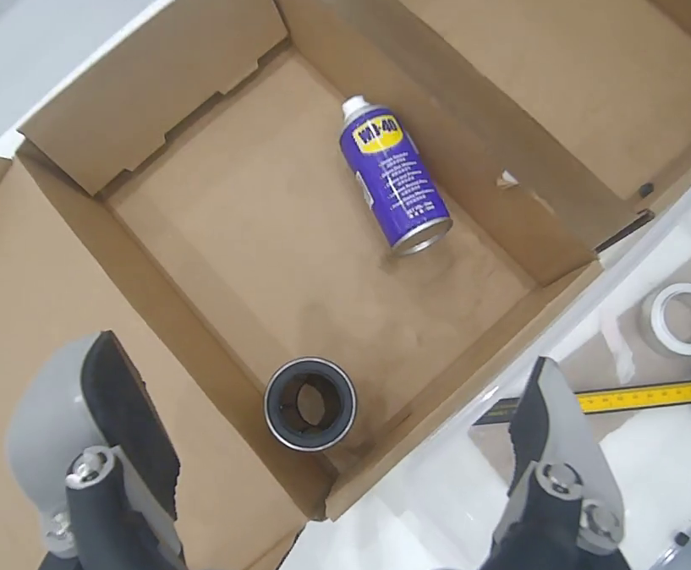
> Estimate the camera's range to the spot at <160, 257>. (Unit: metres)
Somewhere near 0.312 metres.
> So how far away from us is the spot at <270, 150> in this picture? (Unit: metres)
Around 0.330 metres.
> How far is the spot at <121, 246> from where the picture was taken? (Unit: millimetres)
The spot at <121, 246> sits about 289 millimetres away.
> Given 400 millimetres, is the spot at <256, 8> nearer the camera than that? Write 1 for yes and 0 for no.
1
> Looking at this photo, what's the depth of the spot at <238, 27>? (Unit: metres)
Roughly 0.315 metres from the viewpoint.
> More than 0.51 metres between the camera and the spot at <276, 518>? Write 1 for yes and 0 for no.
0
